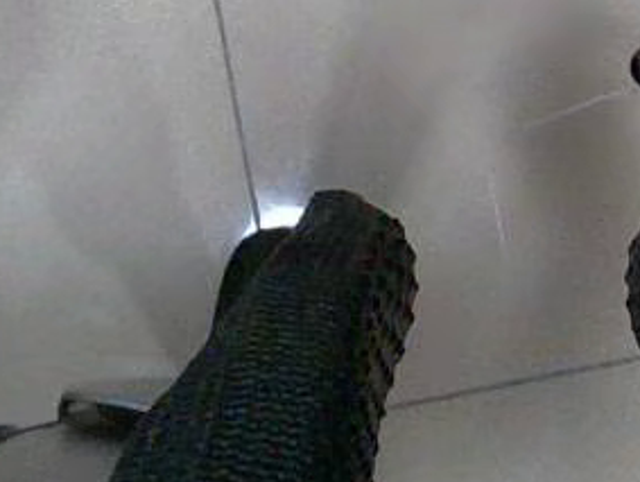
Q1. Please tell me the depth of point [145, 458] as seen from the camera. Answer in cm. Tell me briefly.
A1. About 6.4 centimeters from the camera.

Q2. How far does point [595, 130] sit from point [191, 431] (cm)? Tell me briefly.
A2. Straight line: 57.6 centimeters.

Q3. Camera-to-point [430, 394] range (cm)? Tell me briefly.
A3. Looks like 63.0 centimeters.

